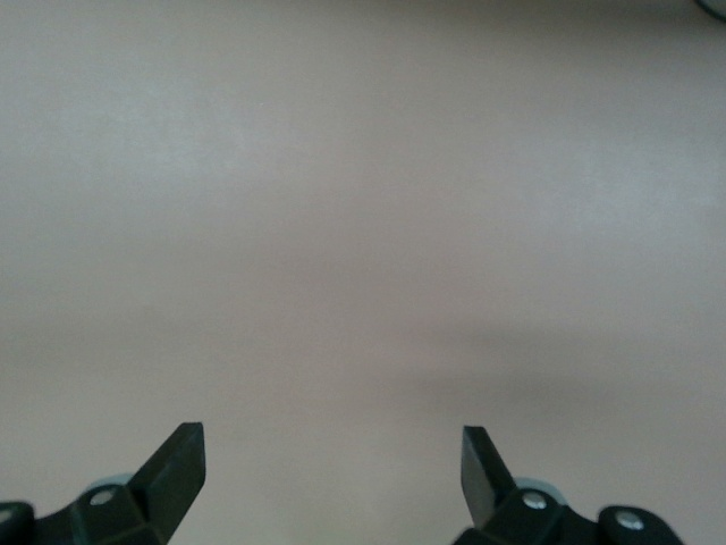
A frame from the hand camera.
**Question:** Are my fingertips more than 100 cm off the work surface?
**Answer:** No.

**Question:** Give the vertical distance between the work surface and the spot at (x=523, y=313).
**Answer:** 0.0 cm.

